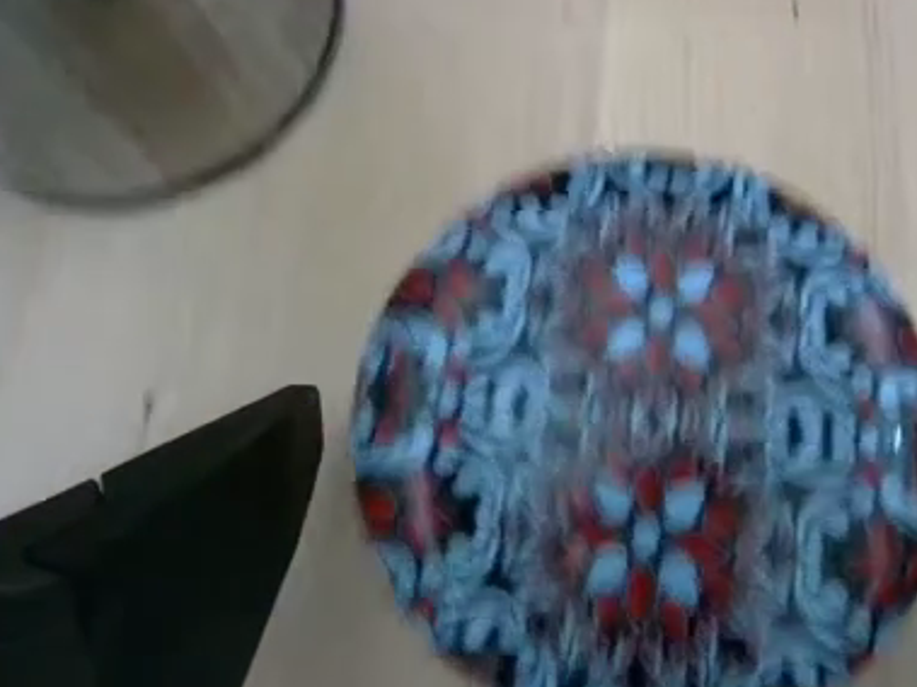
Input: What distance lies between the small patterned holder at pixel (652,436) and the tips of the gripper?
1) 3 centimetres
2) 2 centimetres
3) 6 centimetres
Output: 1
